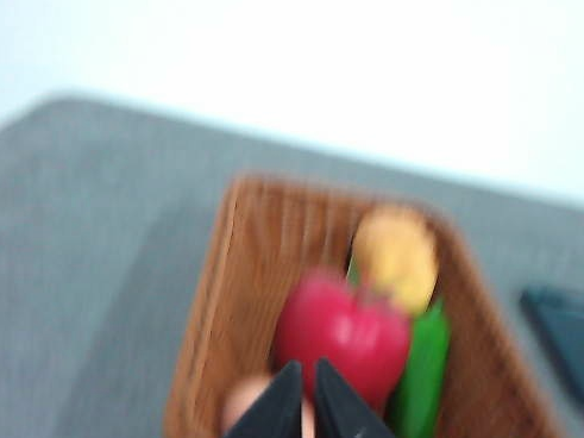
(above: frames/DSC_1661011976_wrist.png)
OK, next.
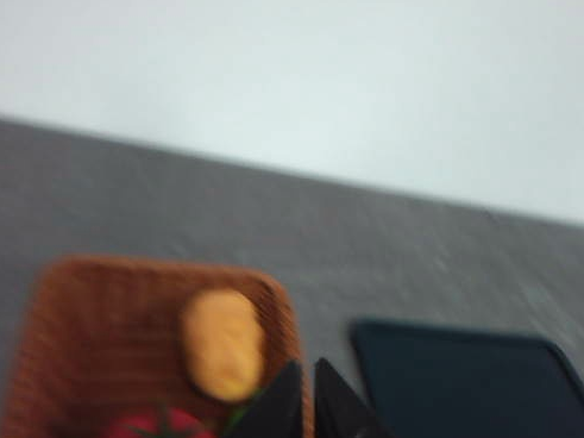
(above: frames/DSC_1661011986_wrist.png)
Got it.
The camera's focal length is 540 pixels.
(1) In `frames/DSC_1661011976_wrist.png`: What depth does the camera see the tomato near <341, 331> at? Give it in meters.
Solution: 0.289 meters
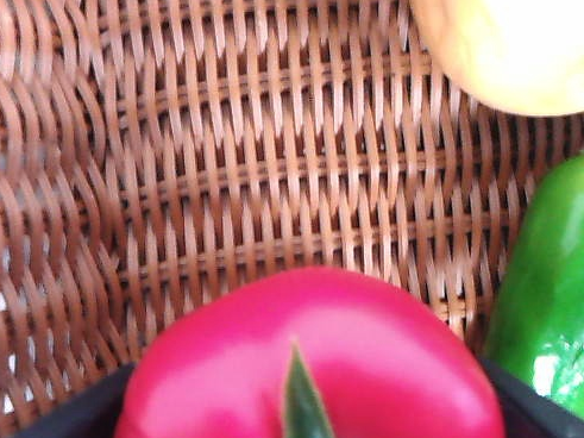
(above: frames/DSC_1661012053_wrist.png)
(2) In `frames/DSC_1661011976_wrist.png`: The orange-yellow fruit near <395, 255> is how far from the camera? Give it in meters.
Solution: 0.407 meters
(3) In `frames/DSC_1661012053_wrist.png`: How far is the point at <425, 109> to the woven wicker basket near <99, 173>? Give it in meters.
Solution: 0.093 meters
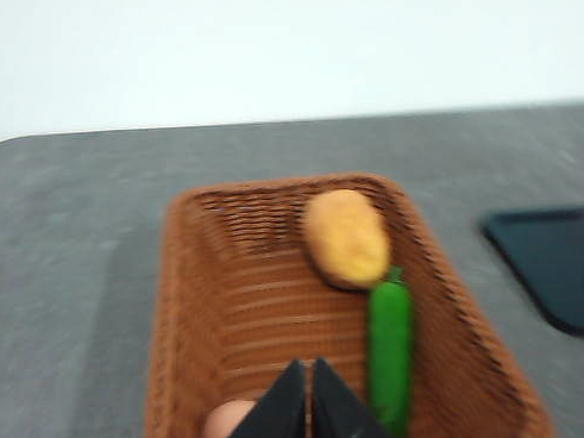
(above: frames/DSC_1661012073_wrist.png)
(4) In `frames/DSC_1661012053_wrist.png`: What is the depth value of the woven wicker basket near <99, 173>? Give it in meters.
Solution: 0.152 meters
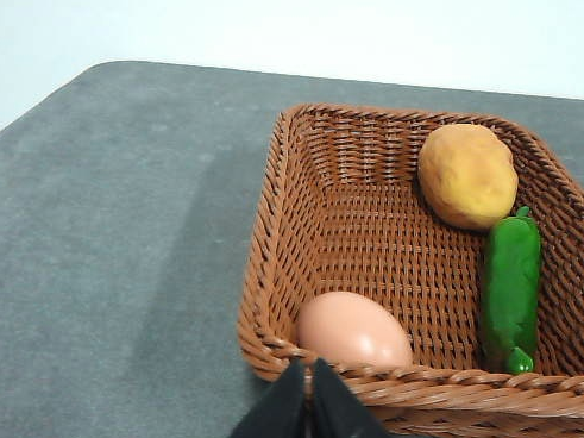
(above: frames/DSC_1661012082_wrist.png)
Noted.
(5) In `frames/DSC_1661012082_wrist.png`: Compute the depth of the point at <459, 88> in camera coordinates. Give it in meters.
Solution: 0.708 meters
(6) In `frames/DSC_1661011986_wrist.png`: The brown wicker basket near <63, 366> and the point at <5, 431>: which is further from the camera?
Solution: the brown wicker basket near <63, 366>
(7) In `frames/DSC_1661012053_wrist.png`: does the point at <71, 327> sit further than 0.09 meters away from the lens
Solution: yes
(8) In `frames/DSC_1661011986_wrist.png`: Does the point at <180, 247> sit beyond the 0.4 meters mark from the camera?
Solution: yes
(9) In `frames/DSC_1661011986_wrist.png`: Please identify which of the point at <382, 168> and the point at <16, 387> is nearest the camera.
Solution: the point at <16, 387>
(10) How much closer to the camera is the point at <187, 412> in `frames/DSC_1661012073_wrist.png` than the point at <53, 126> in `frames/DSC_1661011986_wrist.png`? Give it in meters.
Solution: 0.380 meters
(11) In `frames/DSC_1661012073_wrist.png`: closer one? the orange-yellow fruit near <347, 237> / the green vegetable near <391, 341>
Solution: the green vegetable
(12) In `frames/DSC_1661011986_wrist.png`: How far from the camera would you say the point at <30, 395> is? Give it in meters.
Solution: 0.335 meters
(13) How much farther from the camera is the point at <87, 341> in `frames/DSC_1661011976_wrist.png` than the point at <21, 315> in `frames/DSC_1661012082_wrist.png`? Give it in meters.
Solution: 0.055 meters
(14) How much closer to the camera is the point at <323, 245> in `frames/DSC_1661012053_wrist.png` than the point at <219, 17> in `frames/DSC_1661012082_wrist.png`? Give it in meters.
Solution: 0.525 meters
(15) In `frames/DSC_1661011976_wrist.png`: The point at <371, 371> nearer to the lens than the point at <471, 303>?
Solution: yes
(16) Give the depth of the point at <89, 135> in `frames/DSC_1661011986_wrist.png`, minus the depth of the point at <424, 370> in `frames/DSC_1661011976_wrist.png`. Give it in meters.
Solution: 0.341 meters
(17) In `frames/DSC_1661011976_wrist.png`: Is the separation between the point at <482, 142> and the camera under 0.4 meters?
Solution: no
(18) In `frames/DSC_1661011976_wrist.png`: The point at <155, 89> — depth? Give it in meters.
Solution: 0.718 meters
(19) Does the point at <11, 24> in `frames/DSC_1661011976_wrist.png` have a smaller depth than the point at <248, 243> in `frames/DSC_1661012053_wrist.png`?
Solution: no
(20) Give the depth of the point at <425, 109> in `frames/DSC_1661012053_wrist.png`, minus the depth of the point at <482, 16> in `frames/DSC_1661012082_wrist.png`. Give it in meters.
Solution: -0.505 meters
